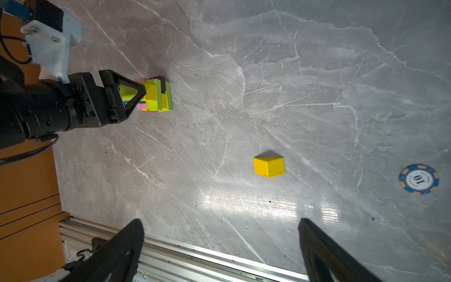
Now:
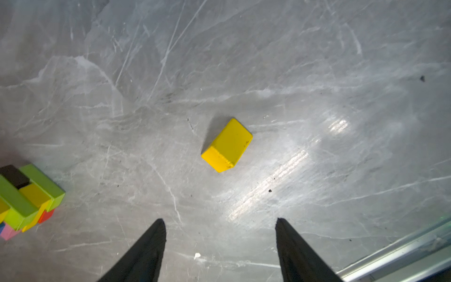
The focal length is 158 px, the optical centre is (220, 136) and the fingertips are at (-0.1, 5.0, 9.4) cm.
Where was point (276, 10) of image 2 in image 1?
[340, 136]
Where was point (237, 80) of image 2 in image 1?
[299, 145]
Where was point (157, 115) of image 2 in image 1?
[250, 123]
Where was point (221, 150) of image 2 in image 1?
[268, 166]
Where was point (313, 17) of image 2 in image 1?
[352, 154]
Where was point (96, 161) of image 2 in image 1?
[202, 112]
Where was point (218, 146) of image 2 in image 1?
[269, 163]
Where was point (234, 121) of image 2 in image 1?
[282, 159]
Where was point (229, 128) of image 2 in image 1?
[278, 160]
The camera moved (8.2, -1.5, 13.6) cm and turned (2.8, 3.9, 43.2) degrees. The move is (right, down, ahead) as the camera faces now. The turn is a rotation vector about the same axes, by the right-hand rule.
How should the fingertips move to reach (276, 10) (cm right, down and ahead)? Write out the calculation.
Same point in image 1: (340, 136)
Lens distortion: small, but non-square pixels can throw off triangulation
Depth ≈ 13.4 cm
Right of the camera ≈ 4.8 cm
Down from the camera ≈ -10.0 cm
Offset = (right, down, depth) − fingertips = (4.8, -10.0, 13.4) − (-0.1, 5.0, 9.4) = (4.9, -15.0, 4.0) cm
Between the fingers? no
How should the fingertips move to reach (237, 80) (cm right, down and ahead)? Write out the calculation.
Same point in image 1: (299, 145)
Lens distortion: small
With the camera's turn undone = (299, 145) rotated by (-2.8, -3.9, -43.2) degrees = (275, 101)
Parallax in x = 275 − 237 = 38 px
Pixels from centre = 275 − 220 = 55 px
Depth = (focal length × move right − pixels from centre × move ahead) ÷ parallax = (158 × 8.2 − 55 × 13.6) ÷ 38 = (1295.6 − 748) ÷ 38 = 547.6 ÷ 38 = 14.4 cm
Right of the camera ≈ 1.6 cm
Down from the camera ≈ -4.8 cm
Offset = (right, down, depth) − fingertips = (1.6, -4.8, 14.4) − (-0.1, 5.0, 9.4) = (1.7, -9.8, 5.0) cm
Between the fingers? no
